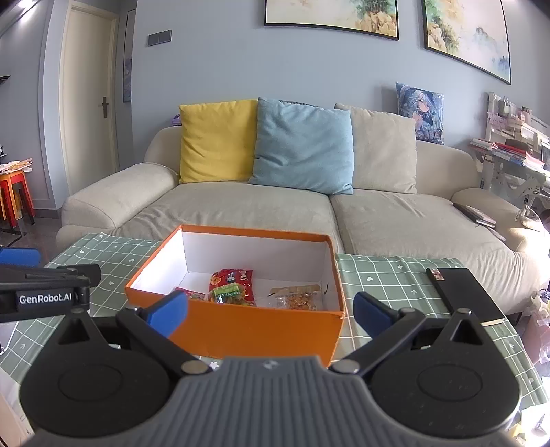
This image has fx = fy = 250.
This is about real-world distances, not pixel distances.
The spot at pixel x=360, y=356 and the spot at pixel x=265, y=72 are 1.530 m apart.
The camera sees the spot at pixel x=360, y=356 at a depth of 0.061 m.
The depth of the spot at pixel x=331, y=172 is 1.027 m.
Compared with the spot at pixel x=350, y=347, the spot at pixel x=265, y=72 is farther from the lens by 0.898 m.
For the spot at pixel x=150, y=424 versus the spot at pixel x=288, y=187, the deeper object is the spot at pixel x=288, y=187.
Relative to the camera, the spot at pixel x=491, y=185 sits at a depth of 1.176 m.
